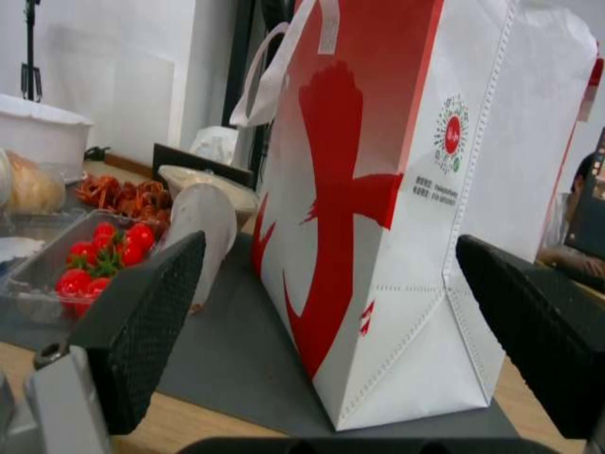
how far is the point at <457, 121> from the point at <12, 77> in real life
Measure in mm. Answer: The distance of the point at <12, 77> from the point at <457, 121> is about 1112 millimeters.
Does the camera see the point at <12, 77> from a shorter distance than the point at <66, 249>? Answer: No.
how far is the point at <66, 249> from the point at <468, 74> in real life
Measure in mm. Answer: Measured point to point, the point at <468, 74> and the point at <66, 249> are 398 millimeters apart.
